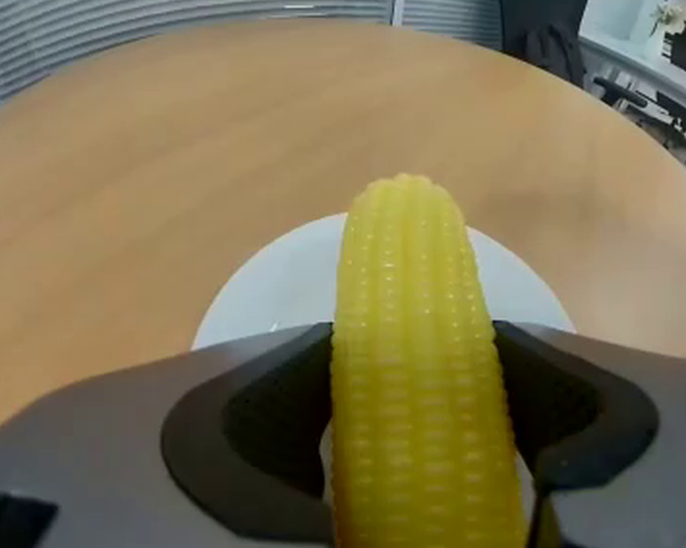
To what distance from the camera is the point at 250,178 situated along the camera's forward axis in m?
0.182

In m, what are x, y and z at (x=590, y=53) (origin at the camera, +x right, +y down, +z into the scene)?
(1.023, -0.880, 0.692)

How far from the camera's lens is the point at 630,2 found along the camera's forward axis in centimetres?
72.0

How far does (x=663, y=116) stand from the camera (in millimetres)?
1092

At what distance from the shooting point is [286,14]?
521 millimetres

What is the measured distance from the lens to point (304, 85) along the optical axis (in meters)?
0.263

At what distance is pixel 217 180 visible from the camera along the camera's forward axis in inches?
7.17

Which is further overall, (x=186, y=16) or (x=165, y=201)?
(x=186, y=16)

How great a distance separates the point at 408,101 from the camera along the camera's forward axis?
243 mm

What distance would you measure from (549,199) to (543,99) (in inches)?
8.86

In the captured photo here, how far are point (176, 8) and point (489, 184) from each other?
2.368ft

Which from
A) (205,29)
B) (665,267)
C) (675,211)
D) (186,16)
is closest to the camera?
(665,267)

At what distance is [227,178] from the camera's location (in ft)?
0.599

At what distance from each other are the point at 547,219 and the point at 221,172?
0.215 metres

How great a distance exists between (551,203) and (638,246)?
0.068 metres

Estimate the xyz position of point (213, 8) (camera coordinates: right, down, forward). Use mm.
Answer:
(-324, -539, 461)

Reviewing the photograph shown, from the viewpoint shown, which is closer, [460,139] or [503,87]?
[460,139]

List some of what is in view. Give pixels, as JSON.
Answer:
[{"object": "plate", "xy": [257, 292]}, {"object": "corn cob", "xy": [408, 373]}]
